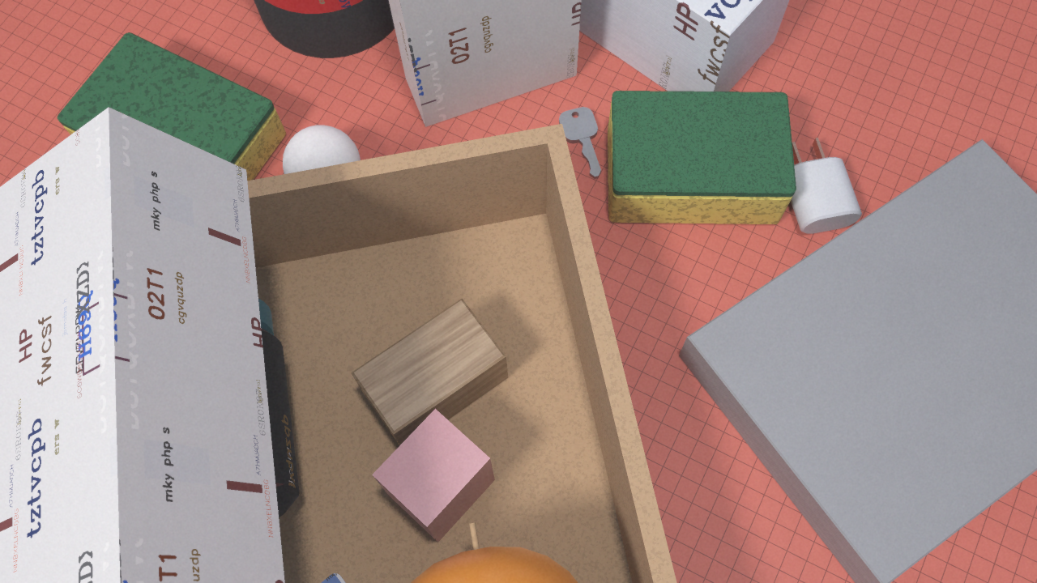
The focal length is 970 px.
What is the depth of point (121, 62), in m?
0.516
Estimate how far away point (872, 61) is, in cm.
54.6
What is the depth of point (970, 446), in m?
0.434
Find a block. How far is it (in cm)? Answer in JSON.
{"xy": [433, 371], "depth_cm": 44.3}
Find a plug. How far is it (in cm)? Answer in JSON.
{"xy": [823, 193], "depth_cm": 49.4}
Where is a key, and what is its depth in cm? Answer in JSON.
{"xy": [582, 134], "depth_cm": 52.8}
